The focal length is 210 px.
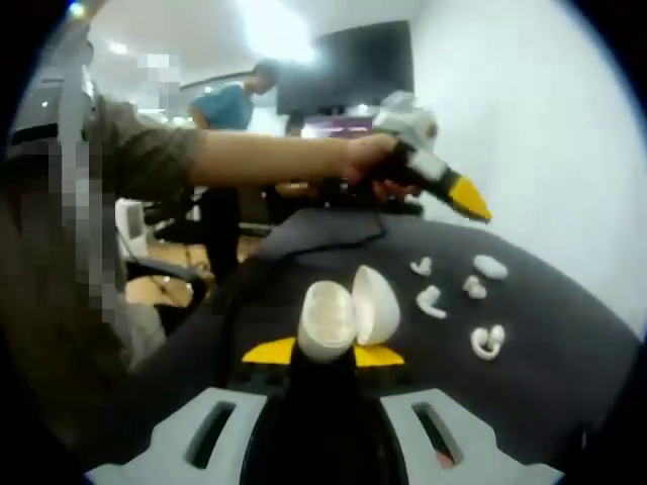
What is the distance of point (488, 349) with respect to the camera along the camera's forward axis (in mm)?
109

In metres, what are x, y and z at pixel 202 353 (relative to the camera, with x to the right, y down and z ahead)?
(-0.073, 0.065, 0.101)

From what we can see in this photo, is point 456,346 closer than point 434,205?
Yes

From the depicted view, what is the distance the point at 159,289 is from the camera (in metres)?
1.189

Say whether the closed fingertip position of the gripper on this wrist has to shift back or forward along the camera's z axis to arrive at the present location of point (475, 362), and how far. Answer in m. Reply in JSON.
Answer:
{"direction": "back", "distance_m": 0.026}

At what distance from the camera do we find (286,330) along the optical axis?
0.134m

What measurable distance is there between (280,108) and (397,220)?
73.5cm

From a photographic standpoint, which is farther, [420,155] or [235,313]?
[420,155]

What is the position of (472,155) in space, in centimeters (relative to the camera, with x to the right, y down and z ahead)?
(65.2, -39.1, 71.9)

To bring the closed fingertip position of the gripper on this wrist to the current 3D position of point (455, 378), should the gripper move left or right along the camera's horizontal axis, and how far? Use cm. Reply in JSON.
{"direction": "right", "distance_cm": 6.7}

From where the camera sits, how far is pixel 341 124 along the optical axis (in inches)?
29.49

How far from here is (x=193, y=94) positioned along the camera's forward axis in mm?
2242

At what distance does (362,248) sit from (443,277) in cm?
12.9

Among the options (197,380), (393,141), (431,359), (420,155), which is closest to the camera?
(197,380)

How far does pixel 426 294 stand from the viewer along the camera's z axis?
16.8cm

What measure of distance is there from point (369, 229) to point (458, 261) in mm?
196

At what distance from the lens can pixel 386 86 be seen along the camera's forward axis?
538mm

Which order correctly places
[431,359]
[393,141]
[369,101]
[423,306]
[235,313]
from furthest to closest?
1. [369,101]
2. [393,141]
3. [423,306]
4. [235,313]
5. [431,359]

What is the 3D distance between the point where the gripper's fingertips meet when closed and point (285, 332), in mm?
37

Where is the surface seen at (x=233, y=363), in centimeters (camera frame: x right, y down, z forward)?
(-5.1, 6.7, 9.9)

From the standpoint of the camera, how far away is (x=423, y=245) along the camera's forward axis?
36.6 cm

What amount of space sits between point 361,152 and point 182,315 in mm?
441

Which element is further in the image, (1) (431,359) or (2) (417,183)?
(2) (417,183)

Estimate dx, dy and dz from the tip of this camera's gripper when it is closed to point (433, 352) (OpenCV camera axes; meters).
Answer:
(0.061, 0.017, -0.011)

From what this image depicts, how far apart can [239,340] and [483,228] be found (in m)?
0.886

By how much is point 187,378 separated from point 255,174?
0.757ft

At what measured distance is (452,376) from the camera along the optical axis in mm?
94
